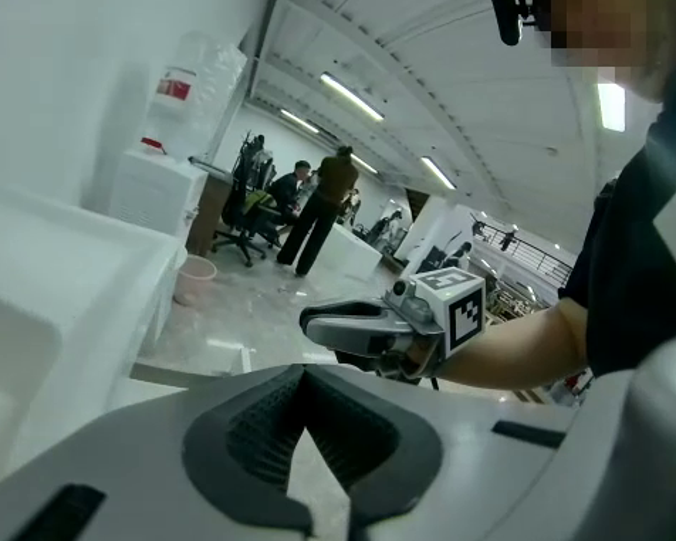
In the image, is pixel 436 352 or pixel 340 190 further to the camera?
pixel 340 190

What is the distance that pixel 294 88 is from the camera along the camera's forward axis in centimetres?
374.8

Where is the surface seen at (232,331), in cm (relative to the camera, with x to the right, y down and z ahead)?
(-67.5, 40.7, 126.9)

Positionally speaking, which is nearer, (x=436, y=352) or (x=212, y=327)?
(x=436, y=352)

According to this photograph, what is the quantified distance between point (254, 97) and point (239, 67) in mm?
5455

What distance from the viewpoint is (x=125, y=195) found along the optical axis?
1.636 feet

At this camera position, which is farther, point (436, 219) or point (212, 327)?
point (436, 219)

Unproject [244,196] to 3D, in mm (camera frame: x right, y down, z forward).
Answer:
(-893, -724, 1899)

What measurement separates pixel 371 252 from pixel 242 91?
4501 mm

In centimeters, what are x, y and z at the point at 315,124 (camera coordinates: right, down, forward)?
(-47.3, -379.8, 489.9)

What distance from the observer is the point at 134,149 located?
476 millimetres

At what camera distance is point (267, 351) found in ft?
4.272

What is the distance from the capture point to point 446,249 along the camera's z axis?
560.1cm

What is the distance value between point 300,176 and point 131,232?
2.679m

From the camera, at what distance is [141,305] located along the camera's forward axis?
0.574 ft

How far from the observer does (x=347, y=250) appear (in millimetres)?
3645

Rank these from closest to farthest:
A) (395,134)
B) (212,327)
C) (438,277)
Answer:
(438,277), (212,327), (395,134)

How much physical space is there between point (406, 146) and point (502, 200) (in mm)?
2415

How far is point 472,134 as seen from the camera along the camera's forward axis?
2766 mm

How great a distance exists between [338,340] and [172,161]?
2.654ft

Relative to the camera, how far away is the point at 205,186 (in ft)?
4.551

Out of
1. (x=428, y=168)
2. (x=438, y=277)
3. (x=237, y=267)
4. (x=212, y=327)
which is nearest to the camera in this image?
(x=438, y=277)

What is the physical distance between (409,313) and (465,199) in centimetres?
582.3
